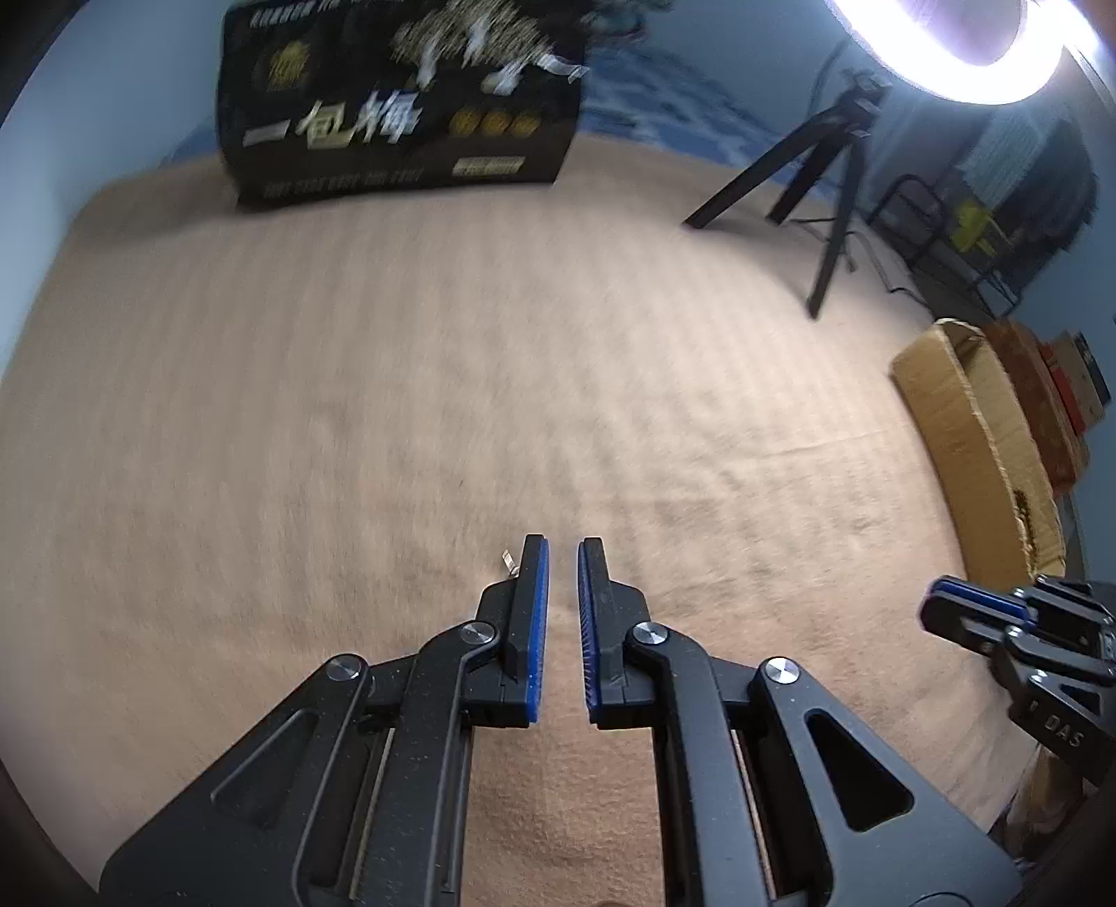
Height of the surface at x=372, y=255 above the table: 0 mm
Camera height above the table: 153 mm
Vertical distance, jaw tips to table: 25 mm
